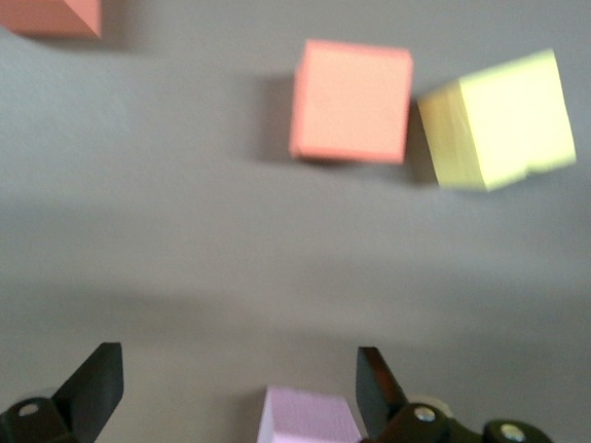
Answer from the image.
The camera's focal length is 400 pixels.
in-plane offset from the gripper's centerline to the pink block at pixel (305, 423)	1.5in right / 3.4in down
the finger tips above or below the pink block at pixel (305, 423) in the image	above
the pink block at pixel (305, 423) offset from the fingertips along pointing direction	3.7in
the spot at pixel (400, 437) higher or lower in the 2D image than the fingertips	lower
